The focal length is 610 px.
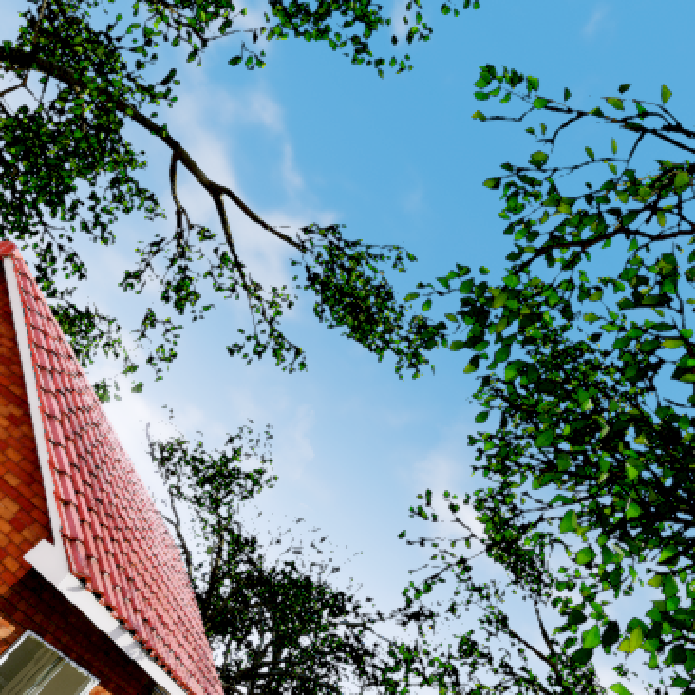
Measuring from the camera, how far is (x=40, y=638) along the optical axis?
8.03 metres

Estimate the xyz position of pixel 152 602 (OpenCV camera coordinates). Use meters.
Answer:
(-3.68, 4.83, 11.04)

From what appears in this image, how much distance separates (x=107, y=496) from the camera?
10.7 meters

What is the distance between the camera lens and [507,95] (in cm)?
560

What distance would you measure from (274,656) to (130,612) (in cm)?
4898

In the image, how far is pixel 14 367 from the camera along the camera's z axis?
9.36 meters

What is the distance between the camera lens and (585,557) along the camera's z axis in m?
3.20

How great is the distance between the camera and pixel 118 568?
9.32m

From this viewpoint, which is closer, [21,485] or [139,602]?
[21,485]

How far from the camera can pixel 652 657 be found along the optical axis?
3.75 metres

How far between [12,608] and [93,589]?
1011 mm

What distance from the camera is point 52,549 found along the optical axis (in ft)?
23.4

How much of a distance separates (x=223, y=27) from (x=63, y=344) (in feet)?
21.7

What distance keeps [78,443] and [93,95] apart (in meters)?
5.44

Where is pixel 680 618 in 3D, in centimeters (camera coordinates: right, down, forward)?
(206, 169, 378)

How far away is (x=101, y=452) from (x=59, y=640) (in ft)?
12.2

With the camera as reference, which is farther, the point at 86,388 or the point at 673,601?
the point at 86,388

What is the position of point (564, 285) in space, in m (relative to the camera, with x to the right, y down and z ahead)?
(1.69, -0.46, 4.87)

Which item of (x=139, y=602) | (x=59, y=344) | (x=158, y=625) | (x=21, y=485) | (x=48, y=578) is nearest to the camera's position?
(x=48, y=578)

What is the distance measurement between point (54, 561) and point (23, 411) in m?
2.73

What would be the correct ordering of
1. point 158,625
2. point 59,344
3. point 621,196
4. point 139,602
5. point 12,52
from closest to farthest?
point 621,196
point 139,602
point 158,625
point 59,344
point 12,52

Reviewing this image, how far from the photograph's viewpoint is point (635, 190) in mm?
4249

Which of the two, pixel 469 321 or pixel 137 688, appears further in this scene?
pixel 137 688
